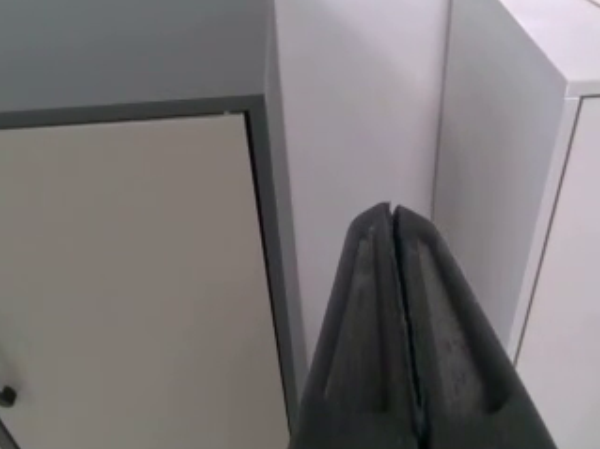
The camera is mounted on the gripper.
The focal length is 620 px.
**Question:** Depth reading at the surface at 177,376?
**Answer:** 42.3 cm

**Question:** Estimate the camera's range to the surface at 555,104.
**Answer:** 31.6 cm

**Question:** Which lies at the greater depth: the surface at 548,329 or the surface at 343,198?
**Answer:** the surface at 343,198

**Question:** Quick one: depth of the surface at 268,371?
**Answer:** 42.5 cm

